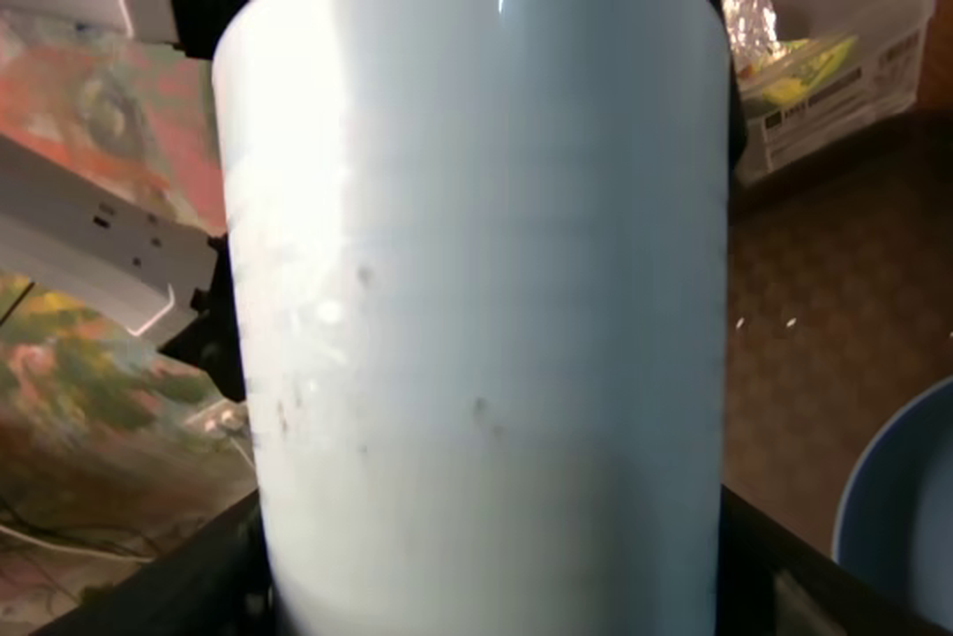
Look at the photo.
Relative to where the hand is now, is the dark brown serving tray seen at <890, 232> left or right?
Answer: right
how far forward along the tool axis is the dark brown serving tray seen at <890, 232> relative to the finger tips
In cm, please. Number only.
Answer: 24.1
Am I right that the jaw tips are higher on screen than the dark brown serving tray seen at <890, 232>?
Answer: no
